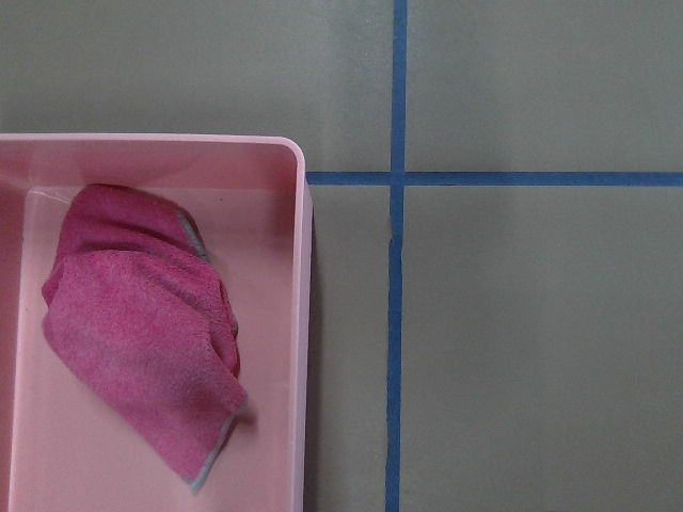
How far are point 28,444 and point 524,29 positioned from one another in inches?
19.26

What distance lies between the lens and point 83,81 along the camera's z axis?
38.9 centimetres

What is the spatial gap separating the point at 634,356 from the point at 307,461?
0.817 feet

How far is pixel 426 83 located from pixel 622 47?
14.7 centimetres

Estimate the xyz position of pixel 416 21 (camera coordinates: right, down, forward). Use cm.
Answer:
(5.6, -17.7, 37.6)

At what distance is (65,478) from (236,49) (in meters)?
0.352

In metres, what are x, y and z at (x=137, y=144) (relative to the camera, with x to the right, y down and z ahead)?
(-0.121, -0.064, 0.289)

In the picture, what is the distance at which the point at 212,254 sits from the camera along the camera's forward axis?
37.7cm

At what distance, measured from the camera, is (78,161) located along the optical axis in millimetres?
325

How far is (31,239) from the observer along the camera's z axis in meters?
0.384

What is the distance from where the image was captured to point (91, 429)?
0.373 m

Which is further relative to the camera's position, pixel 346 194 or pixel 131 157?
pixel 346 194

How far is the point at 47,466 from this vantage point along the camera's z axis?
371mm

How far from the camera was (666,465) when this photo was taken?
13.78 inches

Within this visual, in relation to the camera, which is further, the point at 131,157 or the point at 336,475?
the point at 336,475

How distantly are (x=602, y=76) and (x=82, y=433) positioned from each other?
0.473 m

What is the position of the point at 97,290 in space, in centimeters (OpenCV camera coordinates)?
(-16.3, 2.4, 32.9)

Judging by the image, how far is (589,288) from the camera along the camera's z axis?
14.14 inches

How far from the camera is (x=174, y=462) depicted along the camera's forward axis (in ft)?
1.181

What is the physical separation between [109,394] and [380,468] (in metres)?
0.198

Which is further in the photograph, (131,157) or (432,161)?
(432,161)
